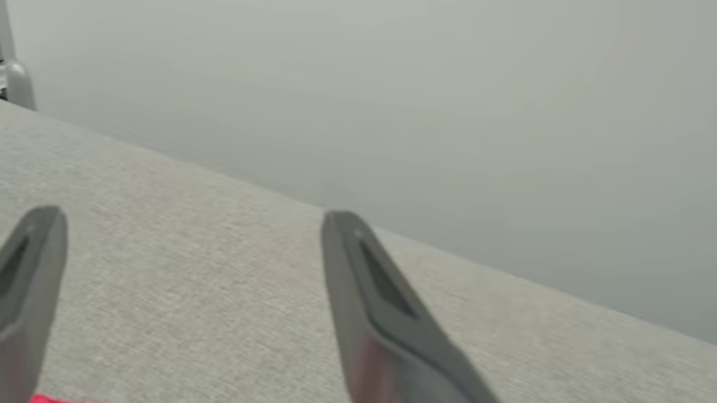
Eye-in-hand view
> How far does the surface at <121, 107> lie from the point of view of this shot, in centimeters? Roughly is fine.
72
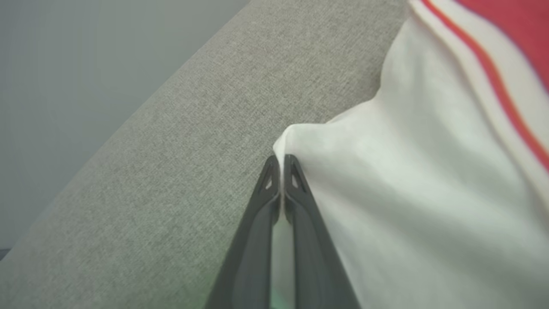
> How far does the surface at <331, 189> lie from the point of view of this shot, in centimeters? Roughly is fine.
10
